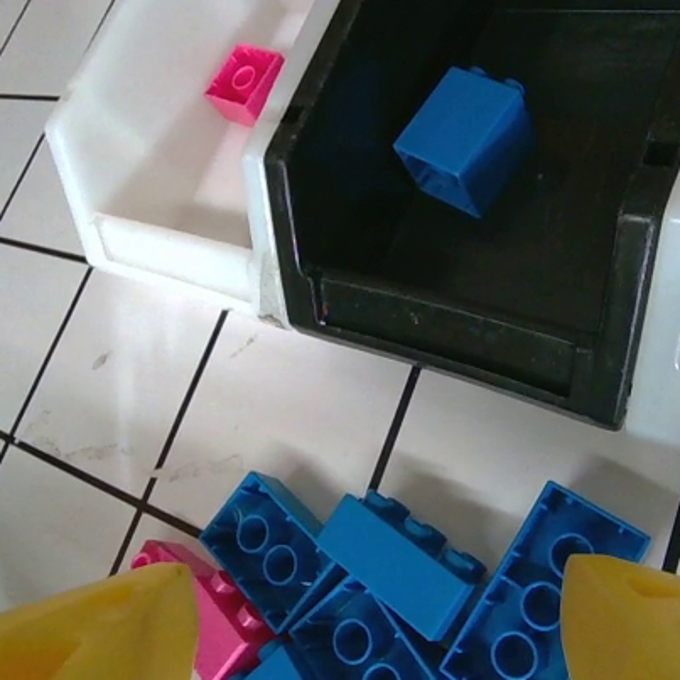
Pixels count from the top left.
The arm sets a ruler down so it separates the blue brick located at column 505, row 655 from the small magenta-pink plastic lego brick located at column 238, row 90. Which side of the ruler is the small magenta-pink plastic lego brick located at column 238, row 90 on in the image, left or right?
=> left
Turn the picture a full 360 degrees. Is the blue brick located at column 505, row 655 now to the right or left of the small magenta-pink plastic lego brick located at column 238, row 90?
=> right
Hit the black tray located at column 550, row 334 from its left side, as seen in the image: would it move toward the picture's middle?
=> no
